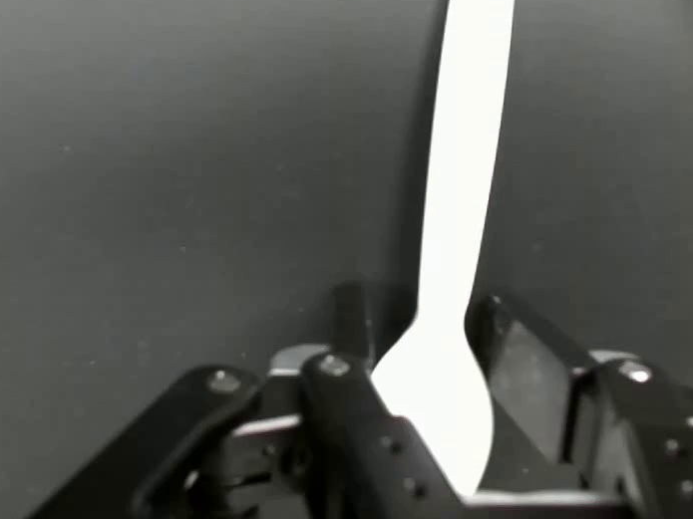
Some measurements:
Estimate depth: the spot at pixel (611, 303). Give it in cm. -> 17.7 cm.
Estimate depth: the spot at pixel (104, 23). Give it in cm. -> 15.4 cm.
Estimate depth: the spoon located at (459, 179). Give it in cm. -> 16.5 cm.
Estimate depth: the spot at pixel (4, 445). Give it in cm. -> 18.5 cm.
Estimate depth: the spot at pixel (212, 463). Give it in cm. -> 10.4 cm.
Estimate depth: the spot at pixel (27, 51). Give it in cm. -> 15.5 cm.
Give an estimate of the distance between the spot at pixel (27, 51) and the spoon located at (459, 179). Give it in cm. -> 9.9 cm.
